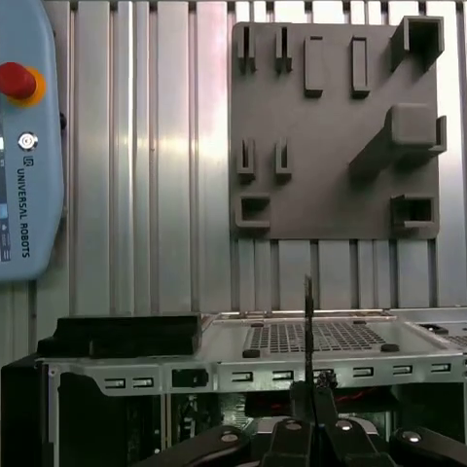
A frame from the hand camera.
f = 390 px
Input: Ignoring how they appear in the image, which is smaller: the grey holder plate at (338, 128) or the red button at (16, 82)?
Output: red button
Input: To place the red button at (16, 82) at the grey holder plate at (338, 128), which direction across the image would it travel, left or right?
Output: right
